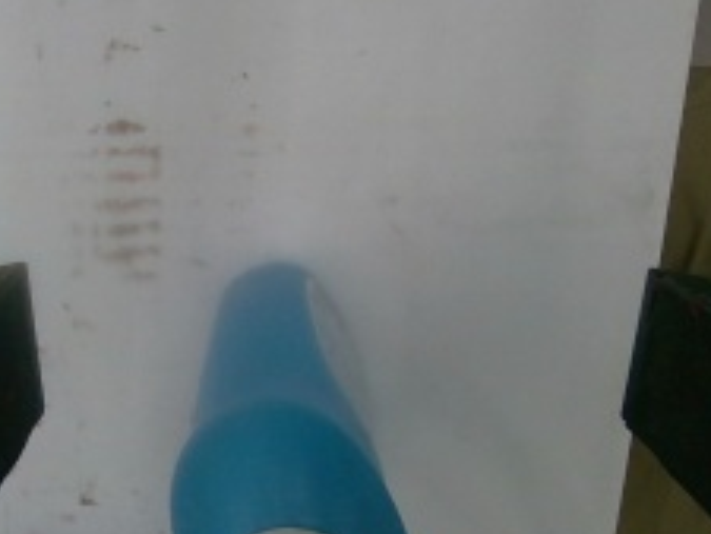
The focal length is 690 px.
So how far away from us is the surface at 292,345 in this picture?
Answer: It's 20.8 centimetres away.
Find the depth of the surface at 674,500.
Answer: It's roughly 44.4 centimetres from the lens.
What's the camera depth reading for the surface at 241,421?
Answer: About 15.5 centimetres from the camera.
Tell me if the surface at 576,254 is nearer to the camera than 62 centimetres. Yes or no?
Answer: yes
